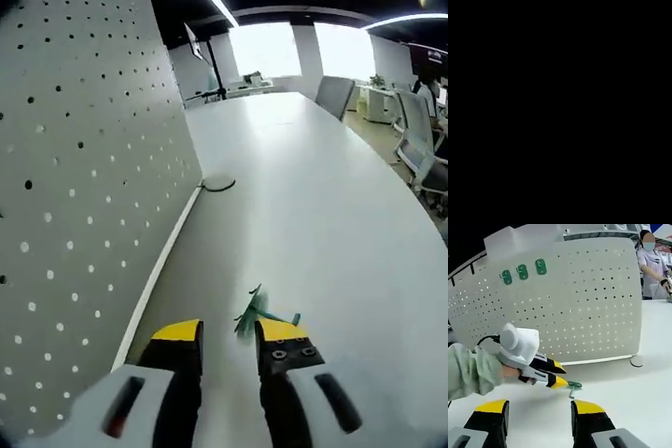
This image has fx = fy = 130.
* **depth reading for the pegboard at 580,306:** 34.7 centimetres
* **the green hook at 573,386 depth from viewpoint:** 33.6 centimetres
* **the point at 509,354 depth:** 21.6 centimetres
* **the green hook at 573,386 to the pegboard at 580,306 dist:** 21.7 centimetres
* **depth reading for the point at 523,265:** 30.7 centimetres
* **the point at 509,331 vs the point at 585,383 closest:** the point at 509,331
